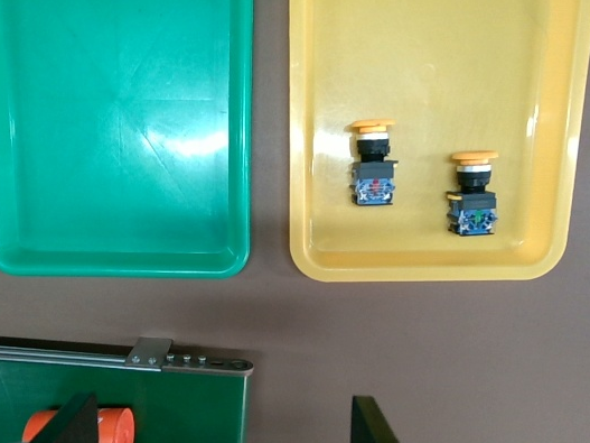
From the end effector fingertips to the green tray located at column 113, row 81 it is 0.351 m.
